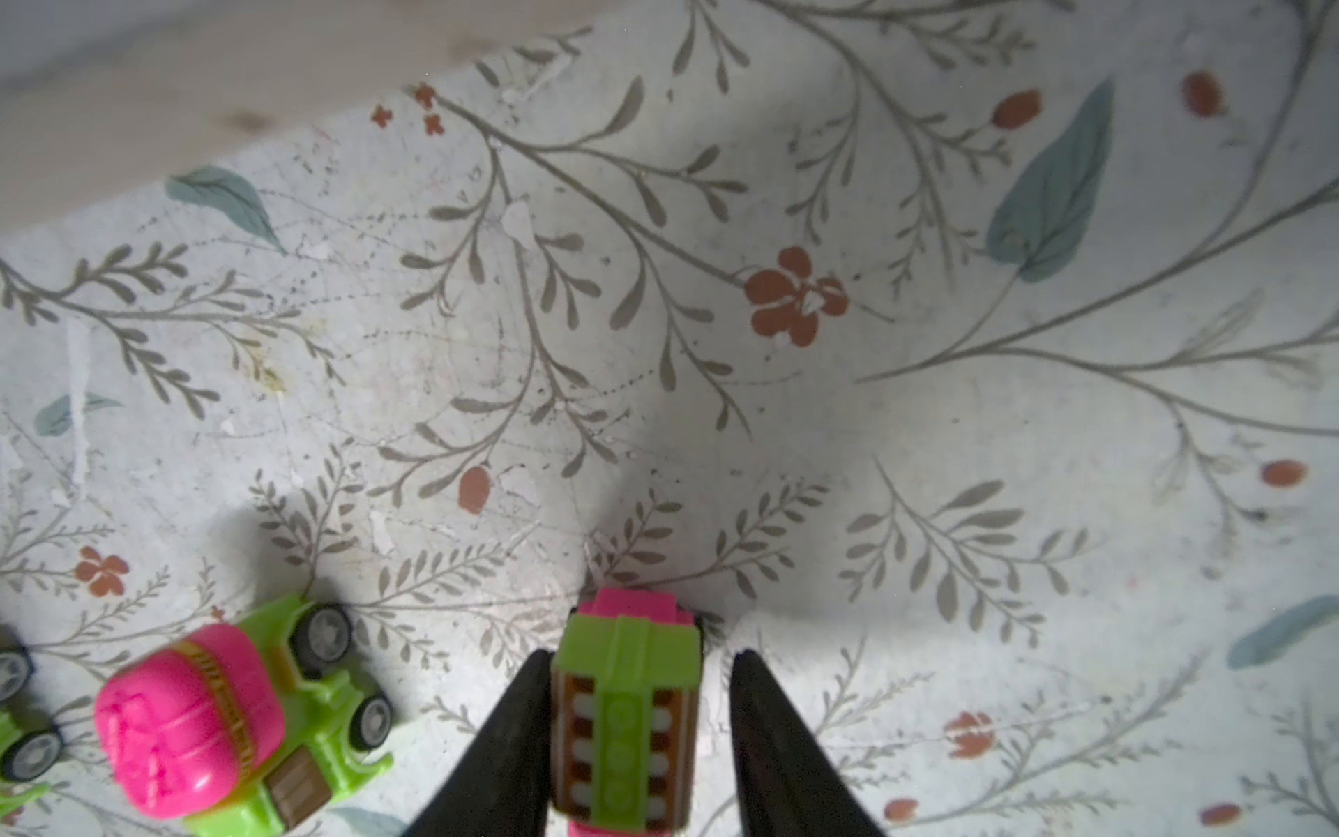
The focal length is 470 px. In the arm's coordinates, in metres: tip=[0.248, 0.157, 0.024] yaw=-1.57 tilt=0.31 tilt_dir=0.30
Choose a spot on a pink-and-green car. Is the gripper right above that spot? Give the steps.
Pink-and-green car: at (244, 725)
Going straight down, the gripper lands at: (640, 675)
Offset right in the image: about -0.076 m
Offset up in the image: about -0.007 m
Image right, in the arm's axes = (cos(yaw), sin(yaw)) = (cos(-1.57), sin(-1.57)) = (0.001, -1.000)
Image up, in the arm's axes = (-sin(yaw), cos(yaw)) = (1.000, 0.001)
Move = offset right * image right + offset up * image up = -0.076 * (0.001, -1.000) + (-0.007) * (1.000, 0.001) = (-0.007, 0.076) m
New position = tip + move = (0.248, 0.157) + (-0.007, 0.076) = (0.241, 0.233) m
Distance to move = sqrt((-0.007)^2 + 0.076^2) = 0.076 m
Lined up (within 0.02 m)? 0.076 >= 0.02, so no
